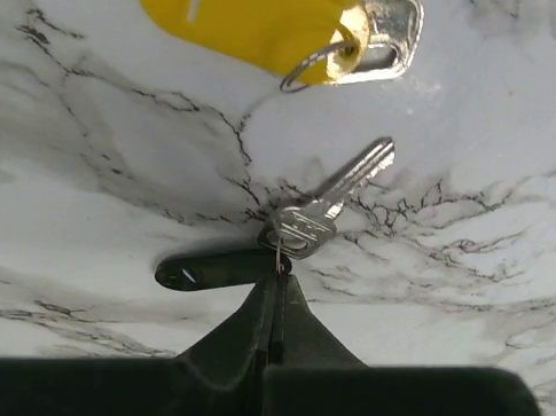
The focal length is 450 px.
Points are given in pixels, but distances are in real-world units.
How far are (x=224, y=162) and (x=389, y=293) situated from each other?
10.3 centimetres

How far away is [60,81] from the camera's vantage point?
0.103 m

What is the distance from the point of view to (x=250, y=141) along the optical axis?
121 millimetres

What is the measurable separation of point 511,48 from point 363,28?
39mm

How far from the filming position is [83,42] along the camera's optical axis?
0.097 meters

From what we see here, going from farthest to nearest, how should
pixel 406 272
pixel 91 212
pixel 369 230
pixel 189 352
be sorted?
pixel 406 272 > pixel 369 230 > pixel 91 212 > pixel 189 352

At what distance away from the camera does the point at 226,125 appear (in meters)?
0.117

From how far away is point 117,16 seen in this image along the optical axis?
9.4cm

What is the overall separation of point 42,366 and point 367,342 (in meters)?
0.210

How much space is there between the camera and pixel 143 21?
0.095 m

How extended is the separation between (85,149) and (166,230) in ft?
0.125

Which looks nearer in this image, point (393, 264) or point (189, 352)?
point (189, 352)

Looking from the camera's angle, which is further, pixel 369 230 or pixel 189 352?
pixel 369 230

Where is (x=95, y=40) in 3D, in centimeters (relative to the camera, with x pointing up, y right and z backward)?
(3.5, -3.8, -9.7)

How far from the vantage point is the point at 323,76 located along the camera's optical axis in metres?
0.102

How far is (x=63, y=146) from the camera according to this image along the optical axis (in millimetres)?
117

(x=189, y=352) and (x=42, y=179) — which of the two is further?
(x=42, y=179)

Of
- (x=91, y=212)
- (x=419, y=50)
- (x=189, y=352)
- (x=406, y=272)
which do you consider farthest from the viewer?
(x=406, y=272)

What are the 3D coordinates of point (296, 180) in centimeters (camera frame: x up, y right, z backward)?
(0.8, 0.6, -13.4)

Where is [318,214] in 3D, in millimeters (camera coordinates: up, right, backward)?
(-2, 13, -143)

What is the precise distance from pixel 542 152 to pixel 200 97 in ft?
0.341

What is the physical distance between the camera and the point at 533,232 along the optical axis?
167mm

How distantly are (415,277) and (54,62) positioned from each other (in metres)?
0.147
